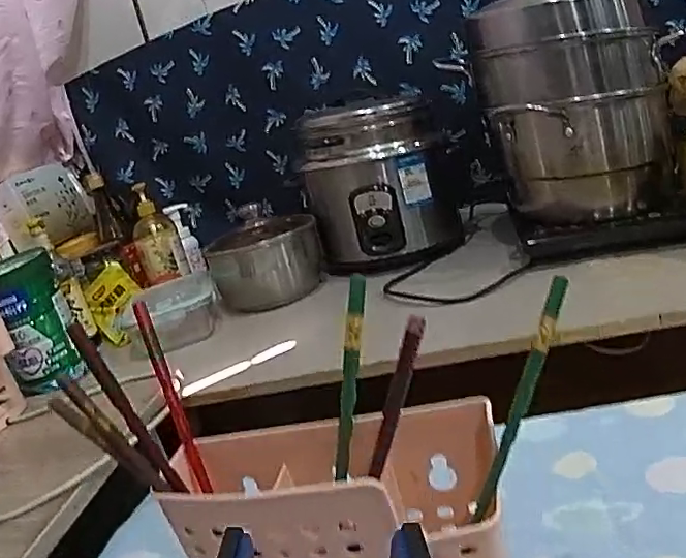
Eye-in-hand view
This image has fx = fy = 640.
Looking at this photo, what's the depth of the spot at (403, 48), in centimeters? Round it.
About 114 cm from the camera.
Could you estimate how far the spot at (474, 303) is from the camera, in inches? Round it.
Around 31 in.
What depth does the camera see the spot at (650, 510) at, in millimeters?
I'd say 395 mm.
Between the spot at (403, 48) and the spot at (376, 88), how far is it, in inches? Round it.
The distance is about 4 in.
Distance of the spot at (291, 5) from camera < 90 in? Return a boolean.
True
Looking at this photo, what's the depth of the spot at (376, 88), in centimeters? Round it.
118 cm from the camera.
